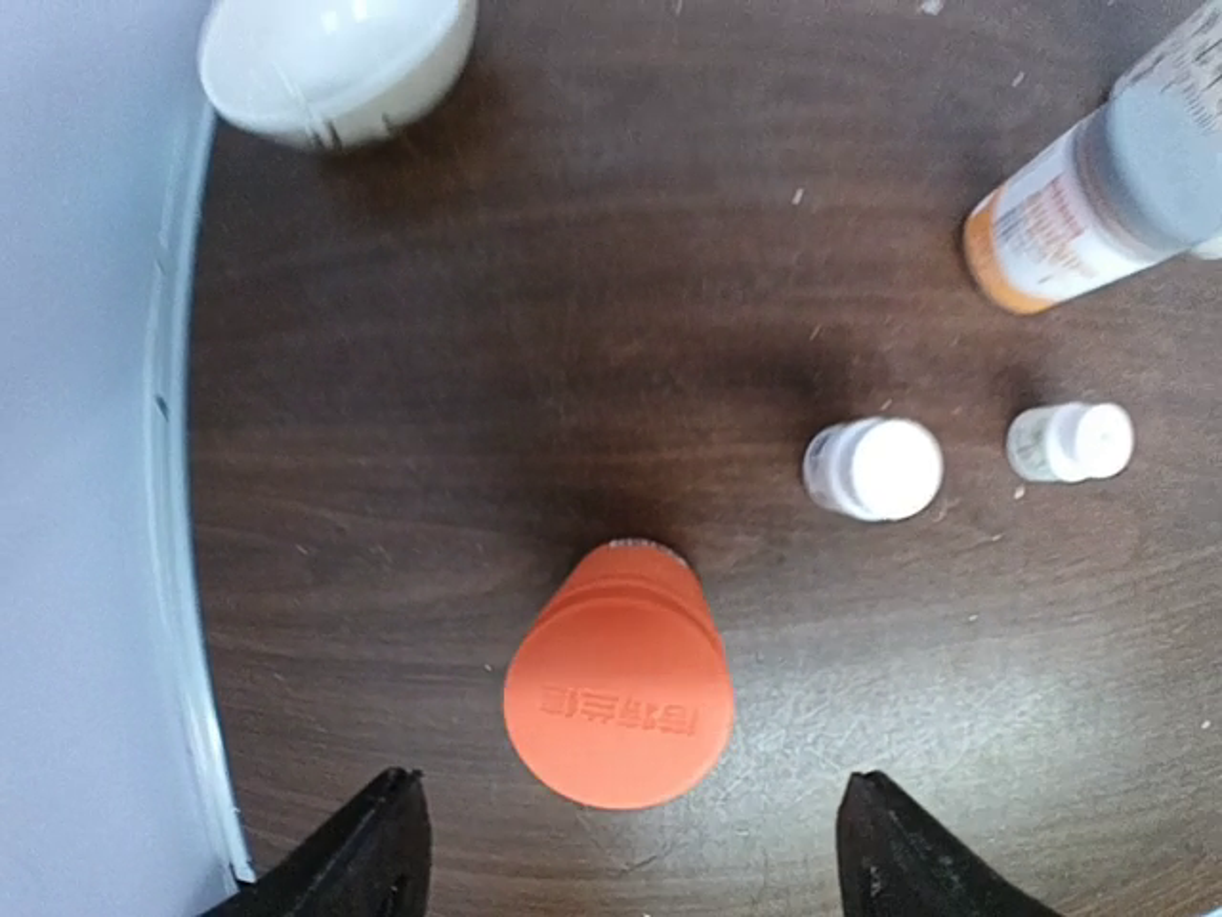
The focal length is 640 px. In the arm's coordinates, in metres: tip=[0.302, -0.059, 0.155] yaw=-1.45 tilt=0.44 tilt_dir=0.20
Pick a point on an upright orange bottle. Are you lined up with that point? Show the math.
Upright orange bottle: at (619, 692)
Where the gripper would land: (643, 721)
Error right in the picture ≈ -0.005 m
Error up in the picture ≈ 0.007 m
Picture right, in the arm's axes = (cos(yaw), sin(yaw)) = (cos(-1.45), sin(-1.45)) = (0.121, -0.993)
Picture up, in the arm's axes = (-sin(yaw), cos(yaw)) = (0.993, 0.121)
Move = error right · picture right + error up · picture up = -0.005 · (0.121, -0.993) + 0.007 · (0.993, 0.121) = (0.006, 0.006) m
Target = tip + move = (0.302, -0.059) + (0.006, 0.006) = (0.308, -0.053) m
Distance to move = √(0.006² + 0.006²) = 0.008 m
Lined up (within 0.02 m)? 0.008 < 0.02, so yes
